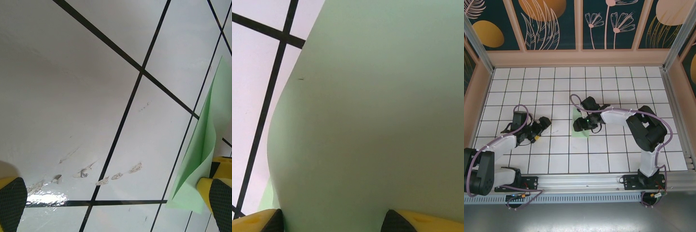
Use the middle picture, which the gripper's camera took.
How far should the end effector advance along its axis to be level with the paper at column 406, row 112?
10 mm
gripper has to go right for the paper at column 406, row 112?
yes
